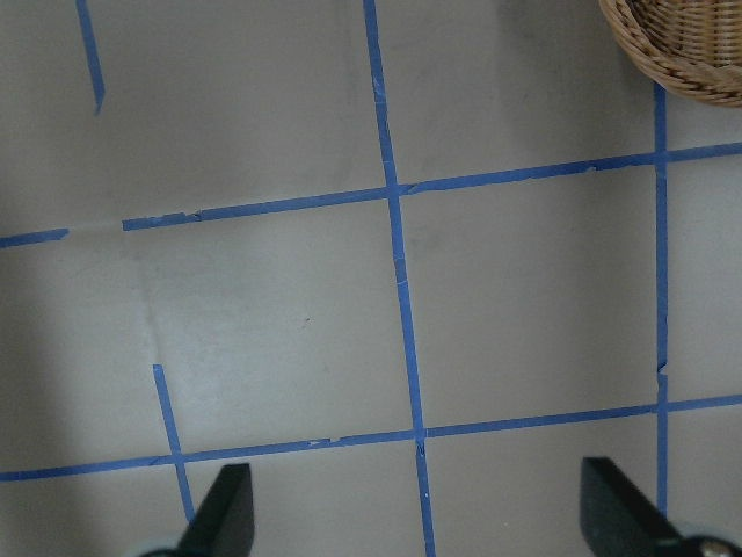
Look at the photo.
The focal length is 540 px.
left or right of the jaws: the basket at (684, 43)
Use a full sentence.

For alignment with the basket at (684, 43), the direction of travel is right.

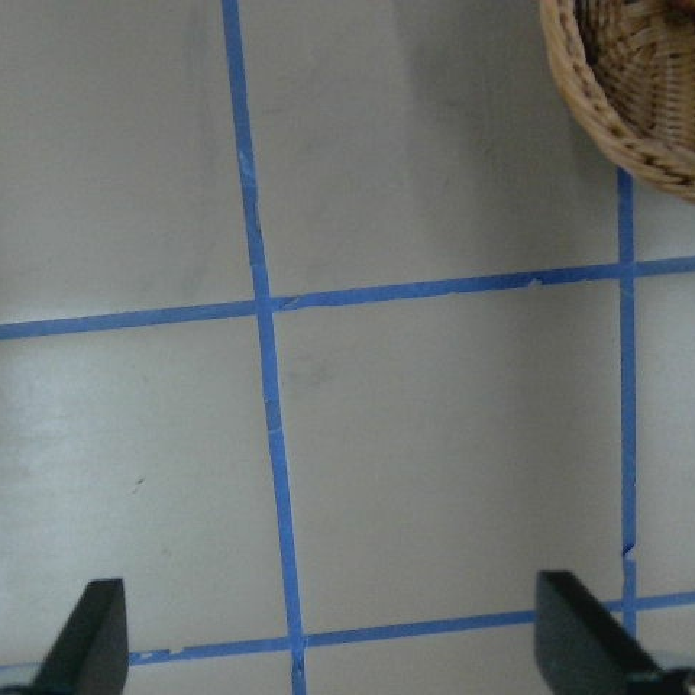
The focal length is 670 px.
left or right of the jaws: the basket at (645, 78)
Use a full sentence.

For alignment with the basket at (645, 78), the direction of travel is right.

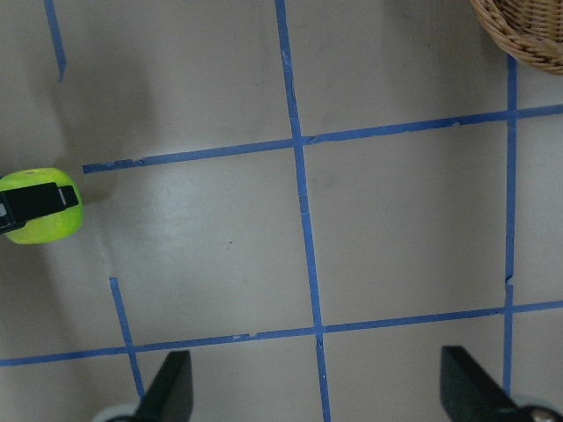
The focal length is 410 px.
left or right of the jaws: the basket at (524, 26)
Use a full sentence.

For alignment with the basket at (524, 26), the direction of travel is right.

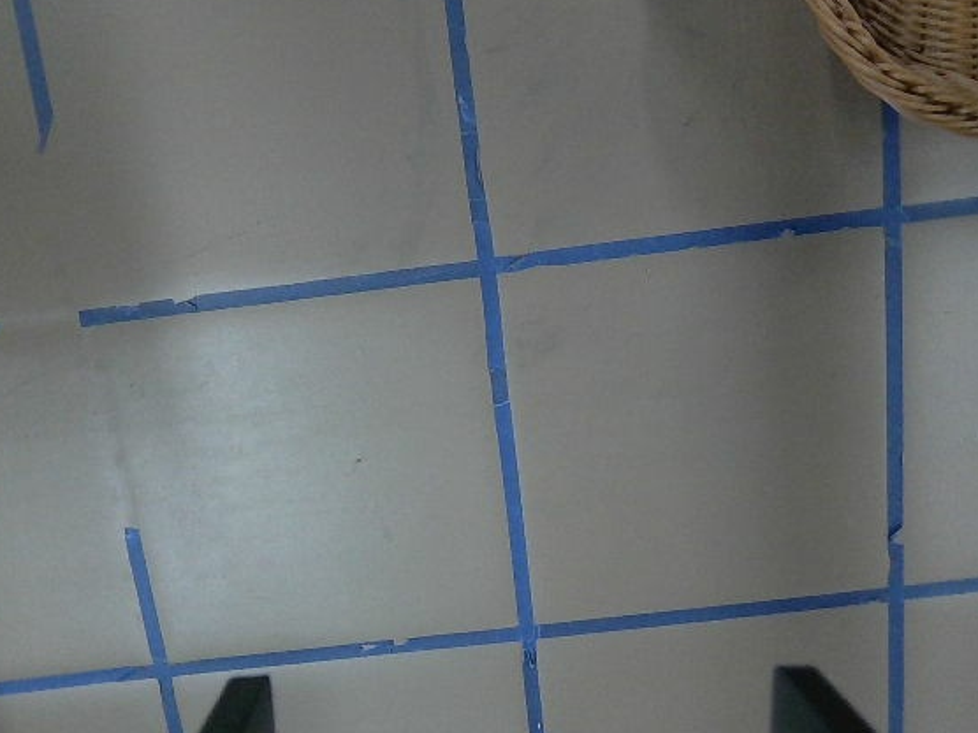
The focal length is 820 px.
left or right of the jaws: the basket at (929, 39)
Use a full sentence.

For alignment with the basket at (929, 39), the direction of travel is right.

